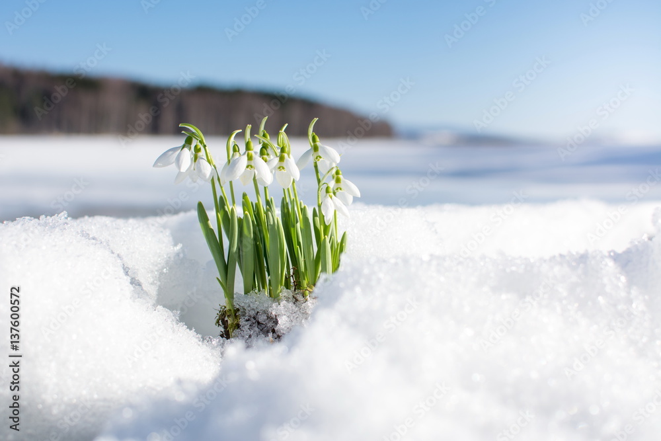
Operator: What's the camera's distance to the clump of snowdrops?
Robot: 17.1 inches.
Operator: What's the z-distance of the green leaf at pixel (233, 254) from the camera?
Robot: 16.7 inches.
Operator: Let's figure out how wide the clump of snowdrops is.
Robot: 5.4 inches.
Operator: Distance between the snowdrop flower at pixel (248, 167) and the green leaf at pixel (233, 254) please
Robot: 2.5 inches.
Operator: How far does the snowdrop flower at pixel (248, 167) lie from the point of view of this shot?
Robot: 15.4 inches.
